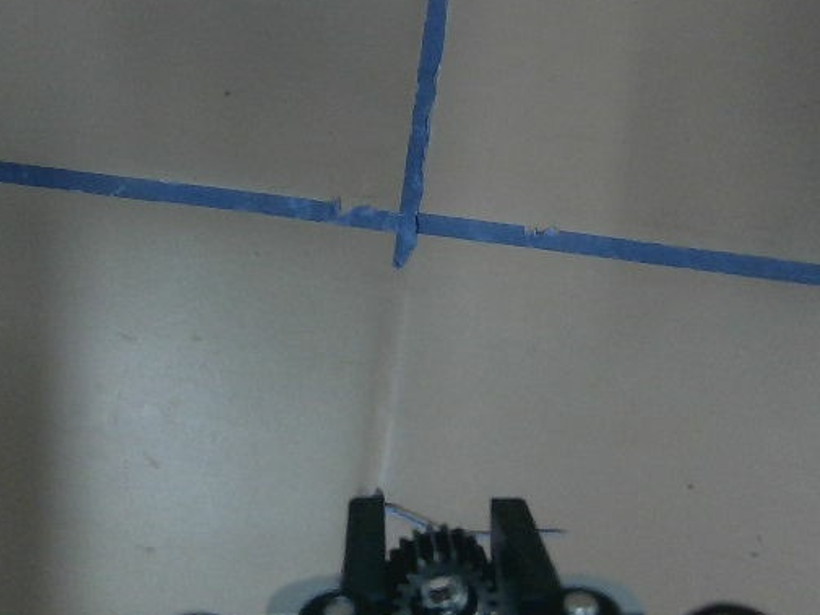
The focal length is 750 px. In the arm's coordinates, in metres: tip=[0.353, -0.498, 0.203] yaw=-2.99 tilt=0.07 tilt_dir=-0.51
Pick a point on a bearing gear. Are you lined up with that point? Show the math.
Bearing gear: pixel (432, 596)
Spot straight below the gripper: (438, 551)
Error right in the image ≈ -0.002 m
Error up in the image ≈ -0.006 m
Image right, in the arm's axes = (cos(yaw), sin(yaw)) = (cos(-2.99), sin(-2.99)) = (-0.989, -0.151)
Image up, in the arm's axes = (-sin(yaw), cos(yaw)) = (0.151, -0.989)
Move = error right × image right + error up × image up = -0.002 × (-0.989, -0.151) + (-0.006) × (0.151, -0.989) = (0.001, 0.006) m
Target = tip + move = (0.353, -0.498) + (0.001, 0.006) = (0.354, -0.492) m
Distance to move = √(0.001² + 0.006²) = 0.006 m
Lined up (within 0.02 m)? 0.006 < 0.02, so yes
